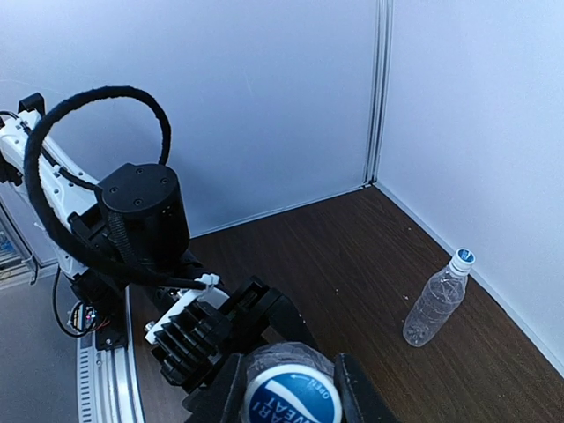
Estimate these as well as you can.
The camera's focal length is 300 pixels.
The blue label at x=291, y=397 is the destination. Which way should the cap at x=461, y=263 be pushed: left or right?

Left.

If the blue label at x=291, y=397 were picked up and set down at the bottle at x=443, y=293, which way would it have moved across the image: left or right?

Right.

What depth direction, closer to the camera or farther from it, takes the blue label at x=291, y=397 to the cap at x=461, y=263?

Farther.

